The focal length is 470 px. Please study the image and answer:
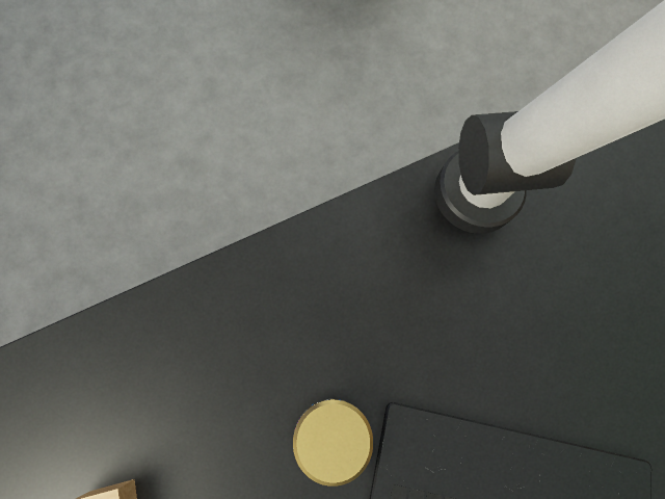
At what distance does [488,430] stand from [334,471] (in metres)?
0.18

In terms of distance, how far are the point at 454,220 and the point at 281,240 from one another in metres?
0.22

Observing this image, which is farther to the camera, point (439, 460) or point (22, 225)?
point (22, 225)

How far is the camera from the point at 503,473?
1.695 ft

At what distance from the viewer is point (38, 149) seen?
1.58 meters

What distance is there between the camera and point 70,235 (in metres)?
1.51

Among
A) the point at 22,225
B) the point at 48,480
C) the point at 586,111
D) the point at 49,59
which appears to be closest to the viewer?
the point at 586,111

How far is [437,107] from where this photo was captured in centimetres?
170.8

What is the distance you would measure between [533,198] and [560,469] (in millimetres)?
325

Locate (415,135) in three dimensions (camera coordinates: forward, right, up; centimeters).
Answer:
(167.3, 29.3, 40.3)

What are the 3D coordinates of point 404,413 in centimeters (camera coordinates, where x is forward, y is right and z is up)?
(52.8, 8.1, -18.3)

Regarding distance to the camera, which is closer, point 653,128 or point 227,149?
point 653,128

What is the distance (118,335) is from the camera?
545 millimetres

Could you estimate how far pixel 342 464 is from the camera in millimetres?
489

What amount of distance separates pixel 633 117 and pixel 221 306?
0.44m

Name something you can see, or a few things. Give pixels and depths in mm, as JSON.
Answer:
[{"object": "can", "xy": [333, 442], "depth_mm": 494}]

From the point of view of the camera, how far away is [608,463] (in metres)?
0.53

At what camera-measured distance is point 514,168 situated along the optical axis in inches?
18.19
